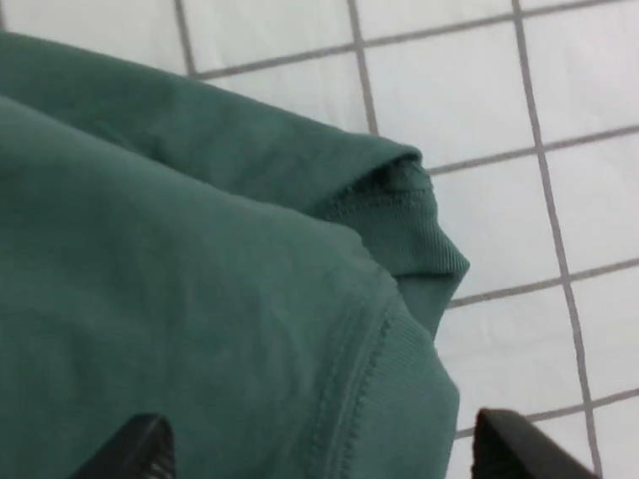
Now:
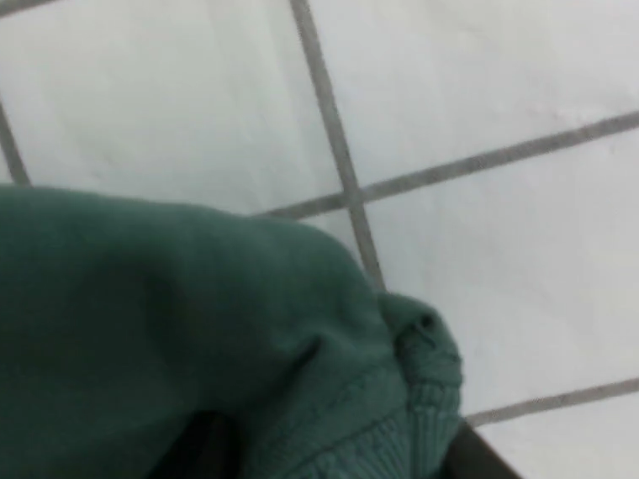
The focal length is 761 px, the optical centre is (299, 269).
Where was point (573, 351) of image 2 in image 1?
[466, 136]
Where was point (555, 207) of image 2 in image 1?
[459, 60]
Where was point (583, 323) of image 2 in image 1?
[471, 121]
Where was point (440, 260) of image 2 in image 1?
[401, 84]
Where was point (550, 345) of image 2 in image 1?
[454, 132]
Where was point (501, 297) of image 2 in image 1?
[431, 105]
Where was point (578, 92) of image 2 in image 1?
[471, 3]
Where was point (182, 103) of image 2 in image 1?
out of view
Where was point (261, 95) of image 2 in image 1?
out of view
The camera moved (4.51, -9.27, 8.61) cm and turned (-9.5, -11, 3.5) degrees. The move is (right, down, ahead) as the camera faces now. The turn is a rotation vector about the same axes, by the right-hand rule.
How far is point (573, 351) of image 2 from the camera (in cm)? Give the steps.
In image 1: (466, 136)
Lens distortion: small
Corrected for the turn = (466, 136) rotated by (9.5, 11, -3.5) degrees = (627, -29)
Parallax in y = -29 - 351 = -380 px
Pixels from centre = -29 - 269 = -298 px
Depth = (focal length * move down - pixels from centre * move ahead) / parallax = (761 * (-9.27) - (-298) * 8.61) / (-380) = (-7054.47 - (-2565.78)) / (-380) = -4488.69 / (-380) = 11.8 cm
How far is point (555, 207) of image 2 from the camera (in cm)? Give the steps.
In image 1: (459, 60)
Lens distortion: small
Corrected for the turn = (459, 60) rotated by (9.5, 11, -3.5) degrees = (618, -118)
Parallax in y = -118 - 207 = -325 px
Pixels from centre = -118 - 269 = -387 px
Depth = (focal length * move down - pixels from centre * move ahead) / parallax = (761 * (-9.27) - (-387) * 8.61) / (-325) = (-7054.47 - (-3332.07)) / (-325) = -3722.4 / (-325) = 11.5 cm
